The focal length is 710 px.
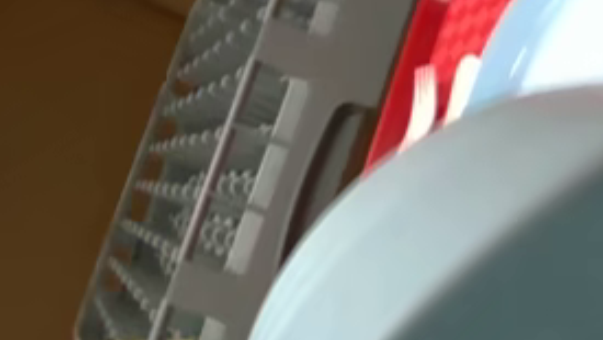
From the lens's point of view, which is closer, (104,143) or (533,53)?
(533,53)

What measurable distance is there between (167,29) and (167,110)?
191 millimetres

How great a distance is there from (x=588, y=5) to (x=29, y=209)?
0.848m

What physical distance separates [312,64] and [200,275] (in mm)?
173

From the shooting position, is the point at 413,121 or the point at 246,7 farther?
the point at 246,7

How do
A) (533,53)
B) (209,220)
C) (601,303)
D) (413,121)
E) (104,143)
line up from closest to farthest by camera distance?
1. (601,303)
2. (533,53)
3. (413,121)
4. (209,220)
5. (104,143)

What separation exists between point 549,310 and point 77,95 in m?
0.977

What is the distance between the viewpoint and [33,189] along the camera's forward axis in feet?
3.270

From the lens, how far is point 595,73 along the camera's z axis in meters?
0.322

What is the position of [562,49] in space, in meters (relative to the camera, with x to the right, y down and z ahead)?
(0.121, -0.056, 0.348)

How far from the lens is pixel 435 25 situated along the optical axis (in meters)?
0.491

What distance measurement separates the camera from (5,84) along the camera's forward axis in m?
0.986

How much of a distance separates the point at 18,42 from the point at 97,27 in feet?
0.378

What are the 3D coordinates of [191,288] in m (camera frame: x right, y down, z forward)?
(-0.078, 0.084, 0.497)

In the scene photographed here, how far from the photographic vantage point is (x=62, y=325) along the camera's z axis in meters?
1.009

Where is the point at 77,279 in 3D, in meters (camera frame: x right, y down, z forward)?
(-0.330, 0.162, 1.017)

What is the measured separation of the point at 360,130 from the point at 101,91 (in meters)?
0.601

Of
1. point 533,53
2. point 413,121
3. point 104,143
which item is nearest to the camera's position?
point 533,53

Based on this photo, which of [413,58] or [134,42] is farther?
[134,42]

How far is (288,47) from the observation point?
522 millimetres

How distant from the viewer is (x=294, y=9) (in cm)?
53.2

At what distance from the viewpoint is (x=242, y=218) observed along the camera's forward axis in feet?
1.682

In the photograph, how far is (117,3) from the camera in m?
1.040
